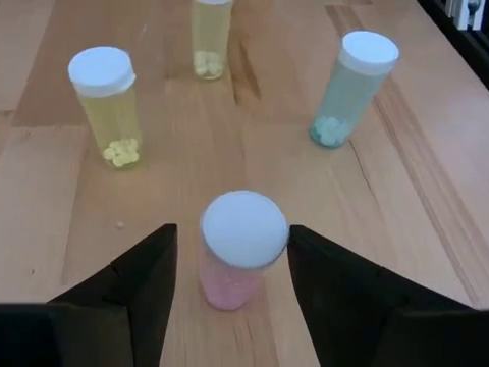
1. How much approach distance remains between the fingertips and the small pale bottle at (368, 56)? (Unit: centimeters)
6.5 cm
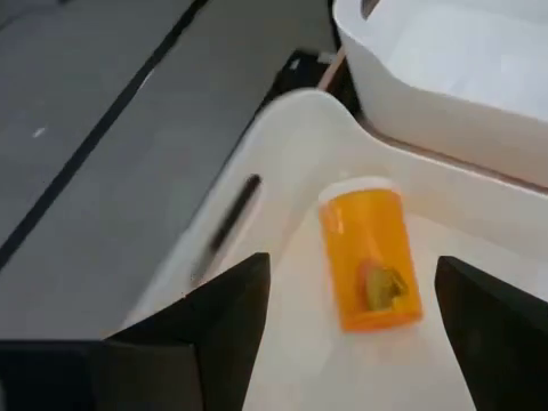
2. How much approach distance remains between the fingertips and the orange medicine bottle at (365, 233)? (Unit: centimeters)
6.1 cm
